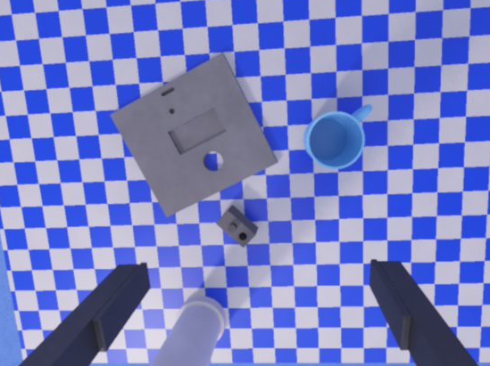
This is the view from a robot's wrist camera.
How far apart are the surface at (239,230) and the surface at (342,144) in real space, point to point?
~22.1 centimeters
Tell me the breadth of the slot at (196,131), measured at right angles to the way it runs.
~4.3 centimeters
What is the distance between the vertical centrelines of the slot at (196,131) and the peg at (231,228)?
~16.7 centimeters
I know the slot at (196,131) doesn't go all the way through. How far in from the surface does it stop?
~0.8 centimeters
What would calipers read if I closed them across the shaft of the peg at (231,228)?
~1.3 centimeters
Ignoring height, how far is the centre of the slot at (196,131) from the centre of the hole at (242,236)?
~18.8 centimeters
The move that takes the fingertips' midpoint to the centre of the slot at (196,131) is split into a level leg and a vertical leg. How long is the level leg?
~15.5 centimeters
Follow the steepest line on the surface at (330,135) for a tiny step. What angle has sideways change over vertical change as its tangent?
~90°
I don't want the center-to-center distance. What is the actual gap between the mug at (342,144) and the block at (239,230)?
~15.4 centimeters
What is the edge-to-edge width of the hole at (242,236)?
~1.4 centimeters
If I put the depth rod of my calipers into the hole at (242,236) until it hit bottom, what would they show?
~2.3 centimeters
